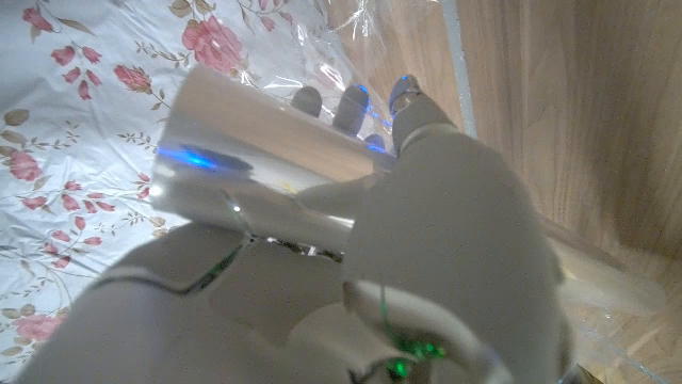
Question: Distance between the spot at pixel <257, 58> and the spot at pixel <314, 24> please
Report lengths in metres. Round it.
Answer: Around 0.13 m.

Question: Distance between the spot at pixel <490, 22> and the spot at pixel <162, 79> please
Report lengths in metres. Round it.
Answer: Around 0.47 m.

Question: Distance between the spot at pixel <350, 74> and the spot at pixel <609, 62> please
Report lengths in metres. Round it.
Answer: Around 0.41 m.

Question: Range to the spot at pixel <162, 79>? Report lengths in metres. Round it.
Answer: Around 0.39 m.

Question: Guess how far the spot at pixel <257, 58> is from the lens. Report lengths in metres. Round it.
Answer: Around 0.44 m.

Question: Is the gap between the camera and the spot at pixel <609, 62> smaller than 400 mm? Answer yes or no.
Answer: Yes.

